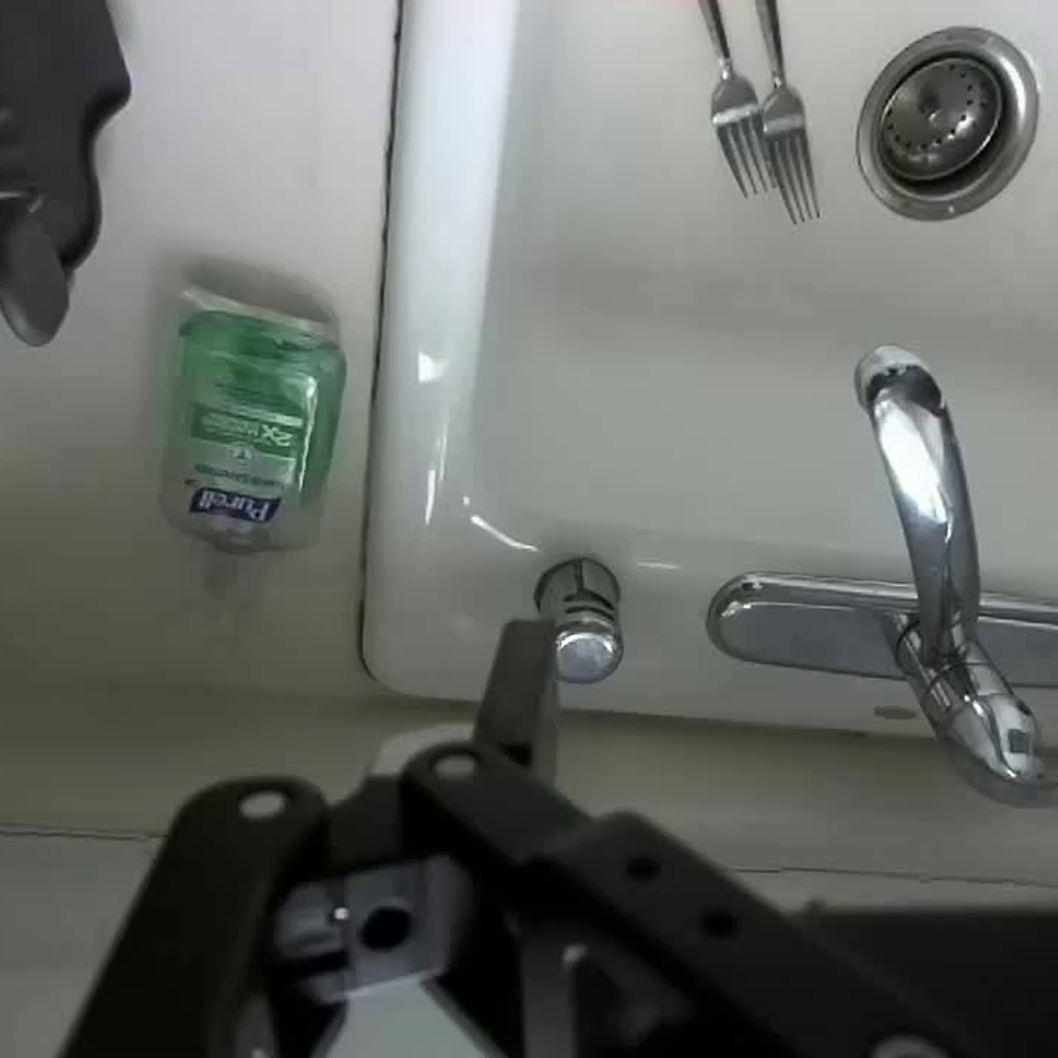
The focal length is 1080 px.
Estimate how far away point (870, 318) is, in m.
0.707
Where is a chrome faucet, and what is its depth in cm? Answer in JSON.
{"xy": [980, 717], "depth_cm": 52.7}
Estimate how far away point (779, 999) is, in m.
0.075
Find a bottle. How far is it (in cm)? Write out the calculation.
Position in the image: (262, 357)
Opposite edges: (231, 552), (267, 311)
Size in pixels = √((267 - 231)² + (552 - 311)²) = 244 px
Real size ≈ 11.4 cm
Depth = focal length · real size / size in pixels = 1080 · 11.4 / 244 = 50.5 cm
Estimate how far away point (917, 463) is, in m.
0.386
